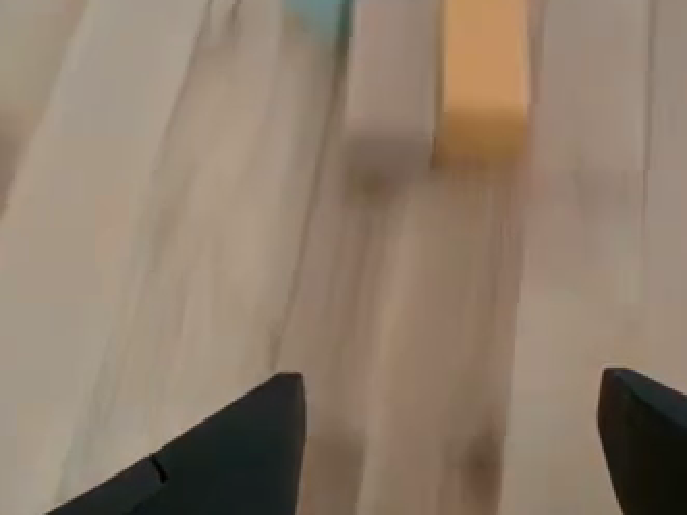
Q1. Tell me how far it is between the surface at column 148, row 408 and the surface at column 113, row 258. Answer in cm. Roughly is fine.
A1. 5 cm

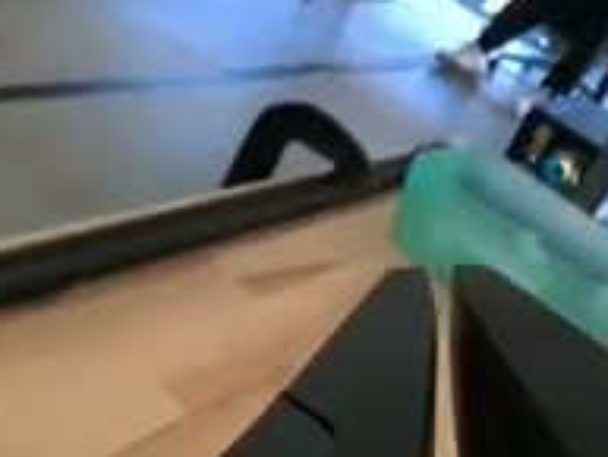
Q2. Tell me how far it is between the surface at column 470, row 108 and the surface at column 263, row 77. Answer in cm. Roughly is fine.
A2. 115 cm

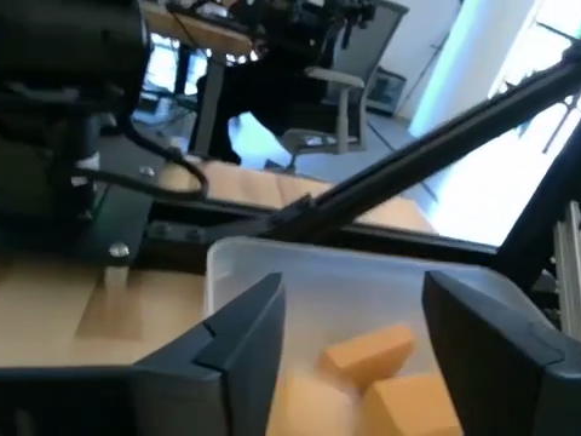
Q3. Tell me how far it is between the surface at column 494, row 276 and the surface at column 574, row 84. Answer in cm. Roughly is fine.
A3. 13 cm

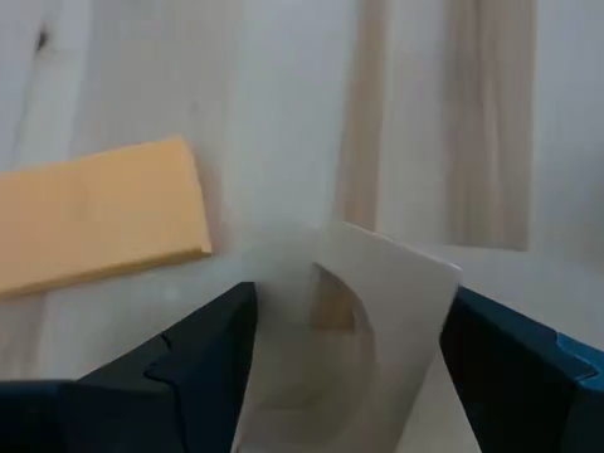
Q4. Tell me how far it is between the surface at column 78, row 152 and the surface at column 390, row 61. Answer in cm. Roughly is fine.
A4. 9 cm

